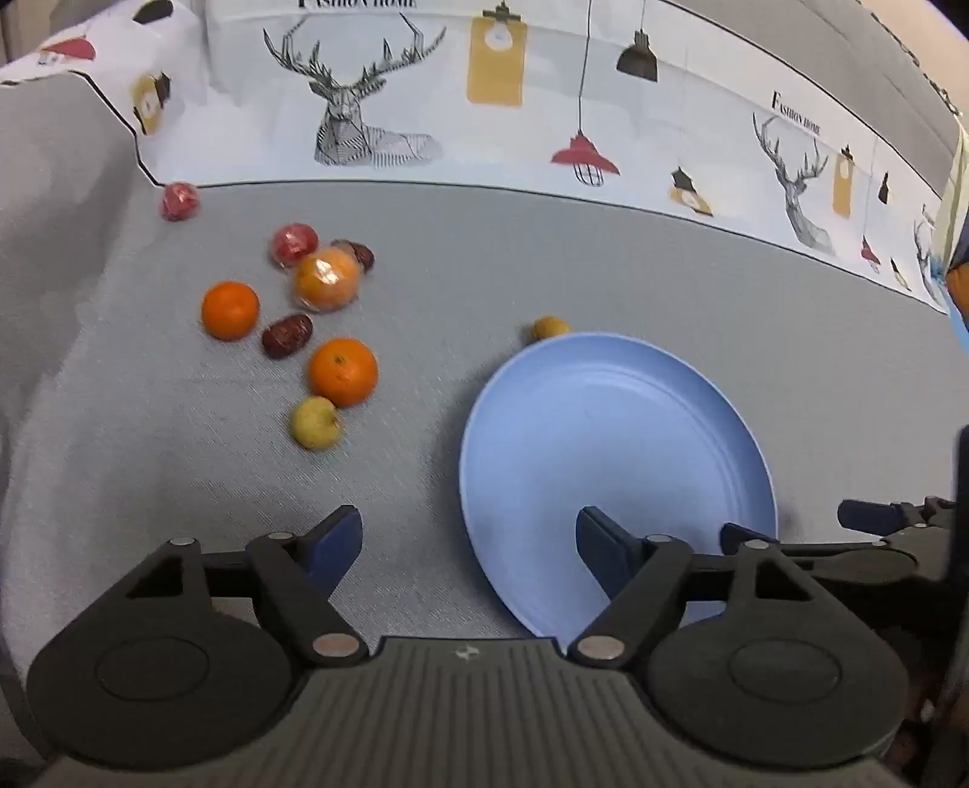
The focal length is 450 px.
### Between the red fruit at (180,203) and the round tangerine at (341,370), which is nearer the lens? Answer in a sentence.
Comparing how far the round tangerine at (341,370) and the red fruit at (180,203) are from the camera, the nearer is the round tangerine.

### I'm curious how wide the round tangerine at (341,370) is. (Unit: cm) Answer in a sentence.
Width-wise, the round tangerine at (341,370) comes in at 3.8 cm.

### At what distance from the camera does the smooth blue plate appear? (Unit: cm) Answer in a sentence.
The distance between the lens and the smooth blue plate is 26.7 cm.

### Any idea how far the smooth blue plate at (607,422) is from the red fruit at (180,203)? (Unit: cm) Answer in a sentence.
In the real scene, the smooth blue plate at (607,422) and the red fruit at (180,203) are separated by 36.3 cm, point to point.

